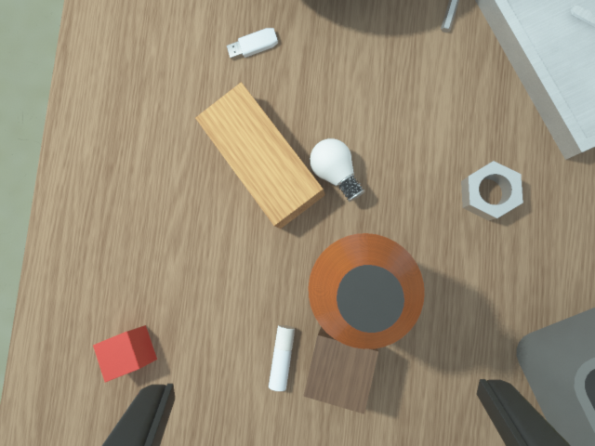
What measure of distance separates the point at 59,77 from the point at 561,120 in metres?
0.440

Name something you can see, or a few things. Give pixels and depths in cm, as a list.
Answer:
- block (340,373): 28.9 cm
- nut (506,185): 31.8 cm
- battery (282,358): 32.5 cm
- bottle (366,291): 18.2 cm
- bulb (336,167): 31.7 cm
- USB stick (253,44): 35.9 cm

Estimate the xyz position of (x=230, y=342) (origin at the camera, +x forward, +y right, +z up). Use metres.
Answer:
(0.345, -0.058, -0.102)

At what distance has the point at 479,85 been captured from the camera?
1.111ft

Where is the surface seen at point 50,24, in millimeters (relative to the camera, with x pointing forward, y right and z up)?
(639, -390, 314)

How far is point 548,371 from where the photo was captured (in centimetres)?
26.6

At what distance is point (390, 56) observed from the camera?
350 mm

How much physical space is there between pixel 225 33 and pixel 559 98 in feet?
0.930

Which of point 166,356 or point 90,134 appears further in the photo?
point 90,134

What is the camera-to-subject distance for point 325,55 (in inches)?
14.07

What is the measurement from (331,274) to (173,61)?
27.4cm

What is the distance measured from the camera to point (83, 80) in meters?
0.384

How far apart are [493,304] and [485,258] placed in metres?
0.036

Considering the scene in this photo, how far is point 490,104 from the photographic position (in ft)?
1.103

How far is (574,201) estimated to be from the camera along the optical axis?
32.2cm

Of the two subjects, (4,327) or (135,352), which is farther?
(4,327)

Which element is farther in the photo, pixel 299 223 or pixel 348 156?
pixel 299 223

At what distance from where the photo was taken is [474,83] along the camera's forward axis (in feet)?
1.113
